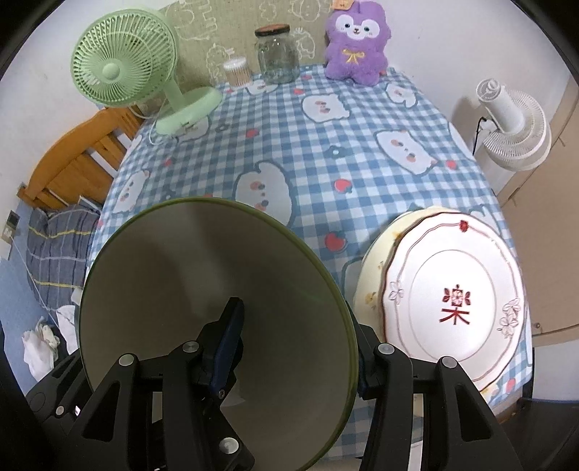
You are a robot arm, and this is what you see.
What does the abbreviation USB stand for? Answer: Universal Serial Bus
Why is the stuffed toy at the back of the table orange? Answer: It isn't orange; it's purple.
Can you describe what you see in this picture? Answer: A table with a blue and white checked cloth holds stacked plates, a green fan, a jar and a purple stuffed toy, with a large round dark object and black gripper parts in the foreground.
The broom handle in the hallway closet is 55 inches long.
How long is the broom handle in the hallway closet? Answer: The broom handle is 55 inches long.
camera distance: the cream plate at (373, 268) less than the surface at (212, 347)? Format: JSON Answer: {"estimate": false}
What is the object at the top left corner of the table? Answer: It is a green fan.
